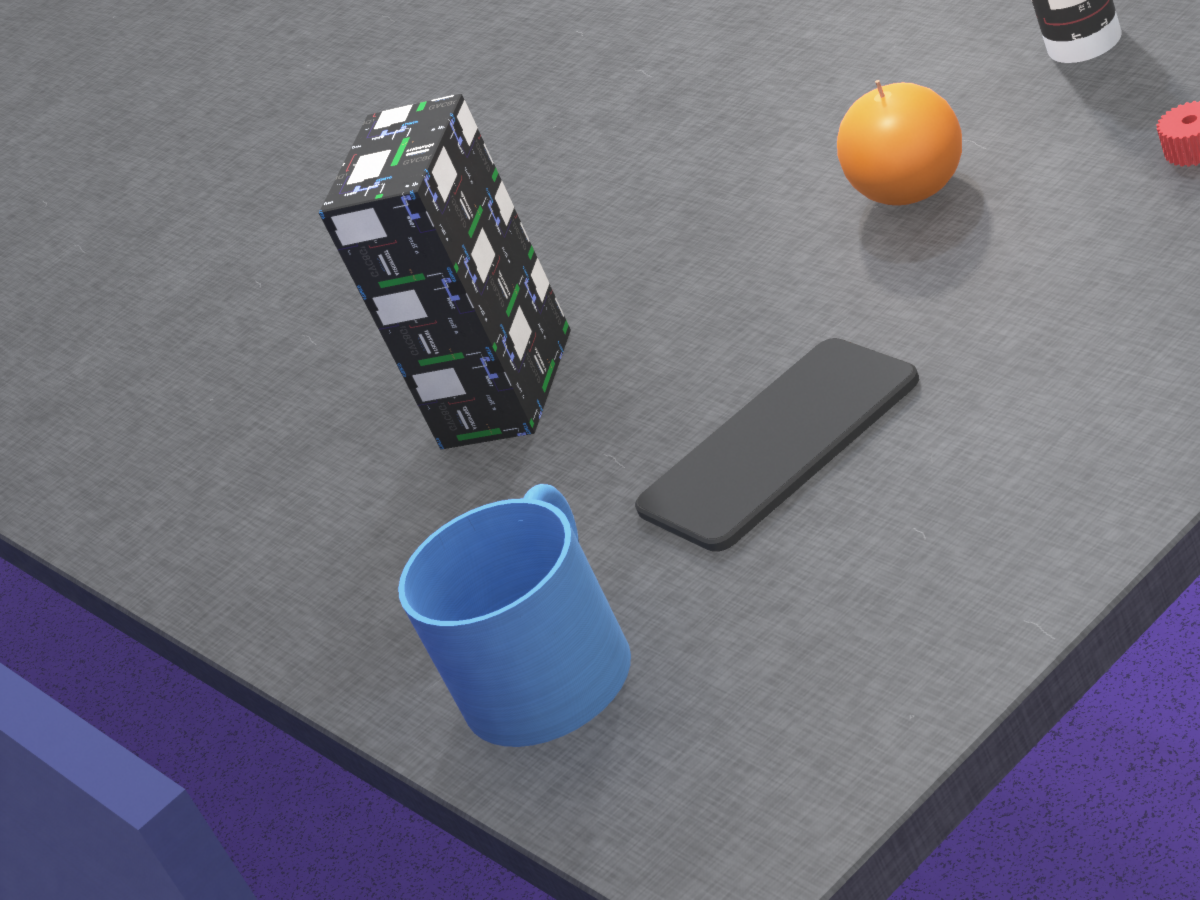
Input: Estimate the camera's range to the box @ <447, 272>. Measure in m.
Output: 1.35
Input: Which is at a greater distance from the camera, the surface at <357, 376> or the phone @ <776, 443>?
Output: surface at <357, 376>
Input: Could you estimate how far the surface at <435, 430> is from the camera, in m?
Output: 1.42
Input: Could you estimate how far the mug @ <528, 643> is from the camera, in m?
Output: 1.17
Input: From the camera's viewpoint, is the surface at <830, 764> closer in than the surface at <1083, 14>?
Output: Yes.
